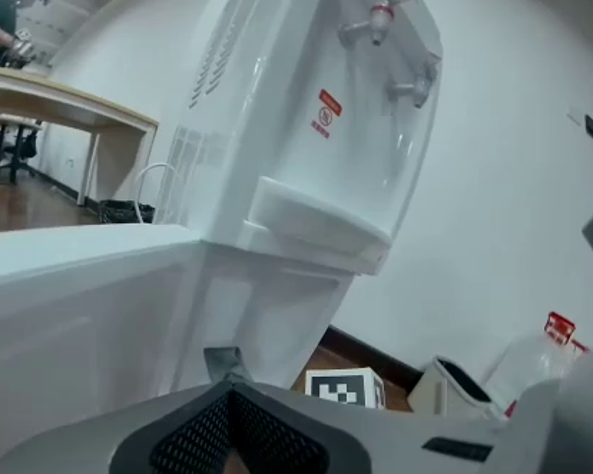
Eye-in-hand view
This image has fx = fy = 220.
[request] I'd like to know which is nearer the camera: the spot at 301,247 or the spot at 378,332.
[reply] the spot at 301,247
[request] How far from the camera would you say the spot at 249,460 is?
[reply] 6.5 centimeters
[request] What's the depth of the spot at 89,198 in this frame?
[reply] 131.3 centimeters
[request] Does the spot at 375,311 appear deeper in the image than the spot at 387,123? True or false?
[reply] true
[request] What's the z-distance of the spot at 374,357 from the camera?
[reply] 80.3 centimeters
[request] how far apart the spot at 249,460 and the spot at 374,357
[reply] 89.6 centimeters
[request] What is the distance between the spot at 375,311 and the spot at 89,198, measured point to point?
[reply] 220.2 centimeters
